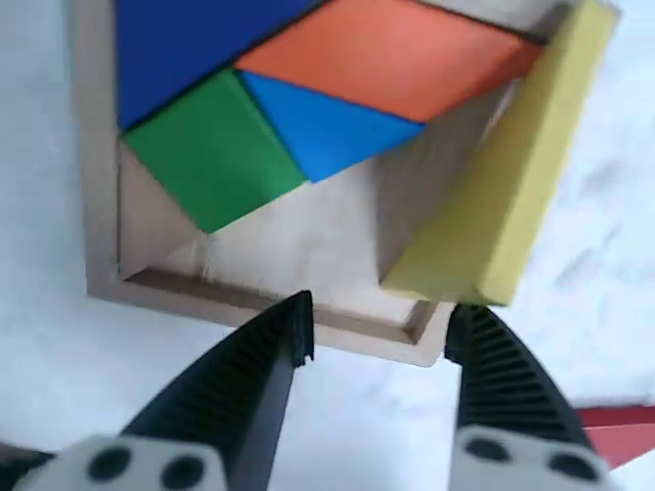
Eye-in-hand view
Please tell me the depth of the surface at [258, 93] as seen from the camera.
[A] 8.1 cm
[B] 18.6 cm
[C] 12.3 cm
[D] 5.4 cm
[C]
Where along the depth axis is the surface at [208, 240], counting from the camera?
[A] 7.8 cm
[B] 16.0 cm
[B]
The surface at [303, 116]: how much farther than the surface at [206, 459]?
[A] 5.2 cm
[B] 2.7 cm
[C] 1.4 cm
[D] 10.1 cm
[A]
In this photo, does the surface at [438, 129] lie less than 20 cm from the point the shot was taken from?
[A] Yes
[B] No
[A]
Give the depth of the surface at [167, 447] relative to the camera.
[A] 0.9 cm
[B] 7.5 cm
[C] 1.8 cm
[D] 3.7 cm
[B]
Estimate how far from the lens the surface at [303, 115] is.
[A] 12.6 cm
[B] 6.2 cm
[A]
